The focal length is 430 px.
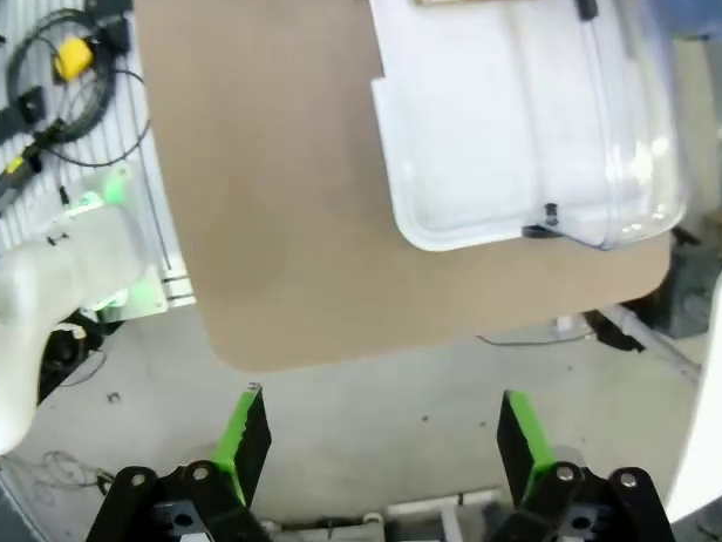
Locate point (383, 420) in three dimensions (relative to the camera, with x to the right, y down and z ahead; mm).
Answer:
(89, 587, 1599)

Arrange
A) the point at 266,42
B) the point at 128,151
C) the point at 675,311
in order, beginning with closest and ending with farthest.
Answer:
the point at 266,42 → the point at 128,151 → the point at 675,311

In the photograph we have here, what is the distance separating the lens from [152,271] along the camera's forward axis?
60.1 cm

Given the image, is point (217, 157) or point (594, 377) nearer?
point (217, 157)

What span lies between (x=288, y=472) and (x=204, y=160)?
1.59 meters

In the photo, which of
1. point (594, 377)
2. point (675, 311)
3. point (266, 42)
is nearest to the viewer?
point (266, 42)

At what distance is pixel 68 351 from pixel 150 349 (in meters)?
0.97

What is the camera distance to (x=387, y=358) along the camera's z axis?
1524 mm

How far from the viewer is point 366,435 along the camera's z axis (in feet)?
5.31

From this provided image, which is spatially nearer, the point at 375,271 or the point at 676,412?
the point at 375,271

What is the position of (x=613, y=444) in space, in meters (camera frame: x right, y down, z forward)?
(1.224, 0.834, 1.687)

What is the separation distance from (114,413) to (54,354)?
122.7cm

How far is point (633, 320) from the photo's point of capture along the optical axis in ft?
3.13

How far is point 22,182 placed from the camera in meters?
0.54

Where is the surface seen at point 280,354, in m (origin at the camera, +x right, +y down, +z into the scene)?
(-0.095, 0.099, 0.490)

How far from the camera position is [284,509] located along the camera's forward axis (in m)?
1.74

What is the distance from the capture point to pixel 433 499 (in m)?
1.73

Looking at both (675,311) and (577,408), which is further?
(577,408)

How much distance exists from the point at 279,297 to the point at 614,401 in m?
1.77

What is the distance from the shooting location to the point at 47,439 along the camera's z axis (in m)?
1.68

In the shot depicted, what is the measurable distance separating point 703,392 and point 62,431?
244.5 cm

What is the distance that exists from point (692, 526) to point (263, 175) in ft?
10.21

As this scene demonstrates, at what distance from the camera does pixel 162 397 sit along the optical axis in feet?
5.12
